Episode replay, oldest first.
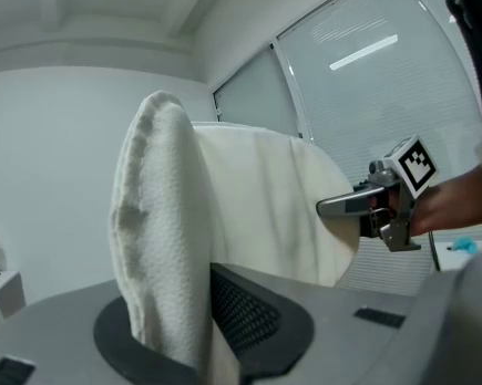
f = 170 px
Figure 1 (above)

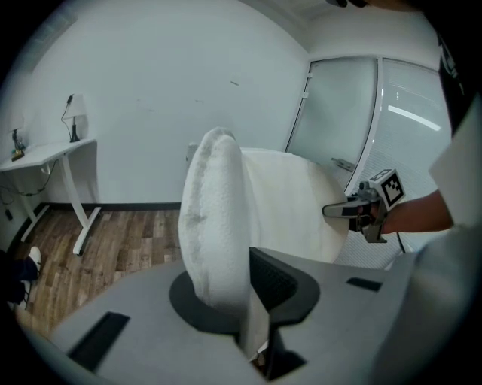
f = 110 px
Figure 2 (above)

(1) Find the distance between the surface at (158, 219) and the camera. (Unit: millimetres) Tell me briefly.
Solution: Somewhere near 1031mm.
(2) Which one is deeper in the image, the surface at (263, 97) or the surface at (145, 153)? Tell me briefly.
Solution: the surface at (263, 97)
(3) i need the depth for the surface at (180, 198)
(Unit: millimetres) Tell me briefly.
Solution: It's about 1227mm away.
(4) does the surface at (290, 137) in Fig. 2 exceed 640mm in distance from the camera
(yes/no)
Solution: yes
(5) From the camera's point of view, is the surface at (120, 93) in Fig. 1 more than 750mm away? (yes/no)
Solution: yes
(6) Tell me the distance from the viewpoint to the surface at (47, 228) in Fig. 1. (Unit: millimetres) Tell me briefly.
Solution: It's about 728mm away.
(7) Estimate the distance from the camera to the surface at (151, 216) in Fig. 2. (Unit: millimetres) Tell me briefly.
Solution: It's 1039mm away.
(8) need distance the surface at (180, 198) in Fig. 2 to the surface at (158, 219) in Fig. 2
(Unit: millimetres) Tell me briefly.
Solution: Around 342mm, point to point.
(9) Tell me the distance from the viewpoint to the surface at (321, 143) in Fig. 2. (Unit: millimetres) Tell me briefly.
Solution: Roughly 1102mm.
